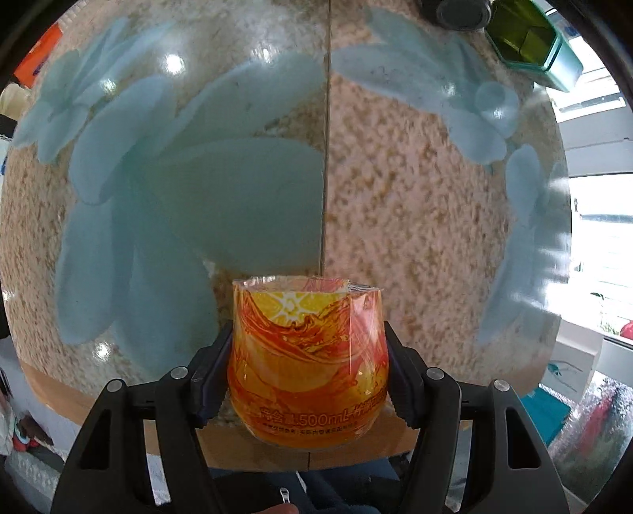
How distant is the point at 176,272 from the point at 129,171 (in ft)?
0.213

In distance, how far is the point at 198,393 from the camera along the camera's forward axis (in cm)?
6.1

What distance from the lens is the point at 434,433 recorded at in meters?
0.042

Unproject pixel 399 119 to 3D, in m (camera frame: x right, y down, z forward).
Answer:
(0.051, -0.084, 0.117)

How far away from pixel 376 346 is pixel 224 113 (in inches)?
5.02

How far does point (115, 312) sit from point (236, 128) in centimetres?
12.4

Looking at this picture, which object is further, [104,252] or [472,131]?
[472,131]

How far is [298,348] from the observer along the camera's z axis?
0.061 meters

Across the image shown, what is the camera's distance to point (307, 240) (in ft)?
0.387

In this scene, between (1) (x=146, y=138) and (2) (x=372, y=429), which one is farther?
(2) (x=372, y=429)

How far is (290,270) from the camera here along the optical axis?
0.389 ft

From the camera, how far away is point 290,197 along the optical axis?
114 mm

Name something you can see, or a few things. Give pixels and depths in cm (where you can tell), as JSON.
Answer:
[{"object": "black cup", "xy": [459, 14]}, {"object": "orange printed cup", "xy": [307, 362], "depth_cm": 6.0}, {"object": "granite table", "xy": [395, 197], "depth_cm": 12.2}]

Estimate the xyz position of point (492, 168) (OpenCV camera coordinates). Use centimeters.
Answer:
(13.3, -7.0, 13.1)

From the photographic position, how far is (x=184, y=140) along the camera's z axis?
4.03 inches

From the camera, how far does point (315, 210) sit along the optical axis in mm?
117

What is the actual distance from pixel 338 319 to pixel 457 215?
0.117 meters

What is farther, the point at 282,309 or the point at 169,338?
the point at 169,338
